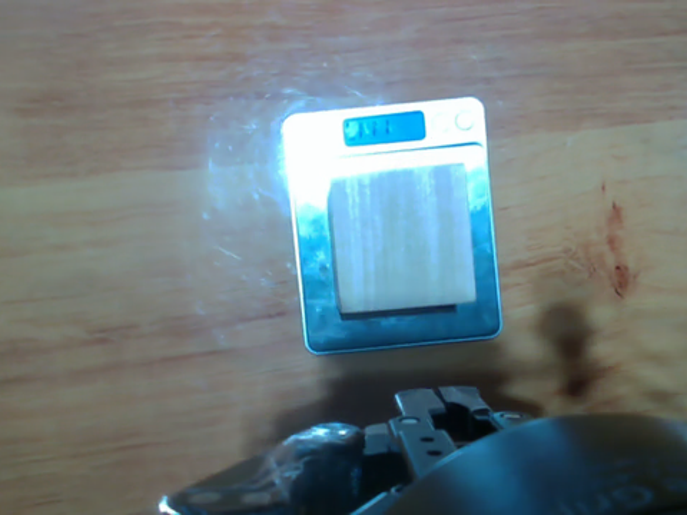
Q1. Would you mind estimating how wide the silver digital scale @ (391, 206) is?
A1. Approx. 103 millimetres.

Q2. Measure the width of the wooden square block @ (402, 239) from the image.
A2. Approx. 60 millimetres.

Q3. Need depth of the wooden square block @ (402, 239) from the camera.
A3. Approx. 281 millimetres.

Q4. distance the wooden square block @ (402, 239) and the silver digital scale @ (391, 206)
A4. Approx. 15 millimetres.

